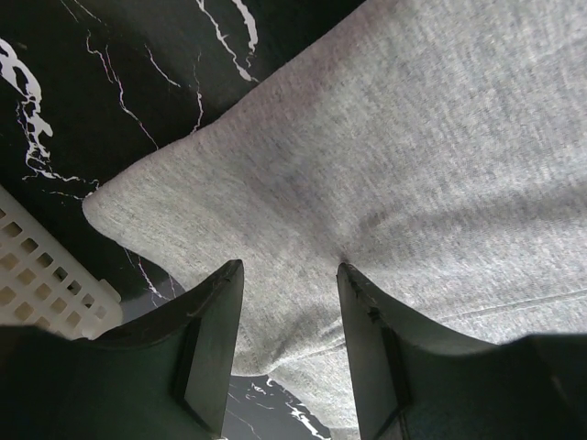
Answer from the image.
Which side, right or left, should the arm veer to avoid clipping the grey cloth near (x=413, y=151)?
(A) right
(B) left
(B) left
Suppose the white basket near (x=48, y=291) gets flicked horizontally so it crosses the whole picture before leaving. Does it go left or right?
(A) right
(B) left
(A) right
